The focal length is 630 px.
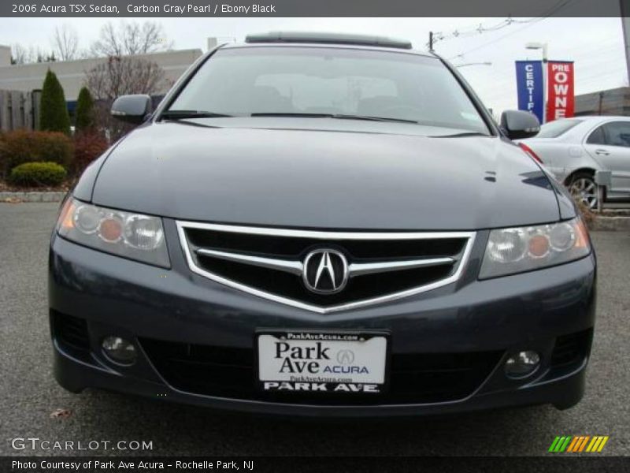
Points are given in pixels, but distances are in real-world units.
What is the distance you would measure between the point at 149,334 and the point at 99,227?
0.37m

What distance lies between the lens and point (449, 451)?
7.02 ft

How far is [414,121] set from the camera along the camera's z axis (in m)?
2.78

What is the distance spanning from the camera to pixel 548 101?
53.9ft

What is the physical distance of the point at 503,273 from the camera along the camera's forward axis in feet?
5.93

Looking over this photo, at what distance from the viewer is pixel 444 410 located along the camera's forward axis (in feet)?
5.82

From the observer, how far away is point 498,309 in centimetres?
174

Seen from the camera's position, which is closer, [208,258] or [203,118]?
[208,258]

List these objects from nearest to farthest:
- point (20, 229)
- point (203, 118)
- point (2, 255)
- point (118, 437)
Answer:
point (118, 437) → point (203, 118) → point (2, 255) → point (20, 229)

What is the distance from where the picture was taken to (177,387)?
1788 mm

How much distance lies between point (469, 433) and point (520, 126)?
1.65m

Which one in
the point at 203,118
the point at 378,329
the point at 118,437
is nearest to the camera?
the point at 378,329

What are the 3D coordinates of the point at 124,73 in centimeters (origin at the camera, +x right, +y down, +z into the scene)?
(-723, -618, 2397)

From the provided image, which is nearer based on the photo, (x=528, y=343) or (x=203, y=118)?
(x=528, y=343)

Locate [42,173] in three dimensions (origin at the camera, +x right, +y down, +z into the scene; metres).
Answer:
(-4.80, -1.12, 11.13)

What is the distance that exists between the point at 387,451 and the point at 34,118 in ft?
53.2

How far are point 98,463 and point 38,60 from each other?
60120 millimetres

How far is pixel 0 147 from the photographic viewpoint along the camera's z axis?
37.9 ft

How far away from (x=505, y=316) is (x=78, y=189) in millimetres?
1375

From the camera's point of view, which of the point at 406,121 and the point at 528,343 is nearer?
the point at 528,343

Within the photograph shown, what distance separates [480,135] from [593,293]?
0.98 meters

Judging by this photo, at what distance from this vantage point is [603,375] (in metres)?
2.87

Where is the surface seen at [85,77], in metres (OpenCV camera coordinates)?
(-12.93, -8.94, 35.53)
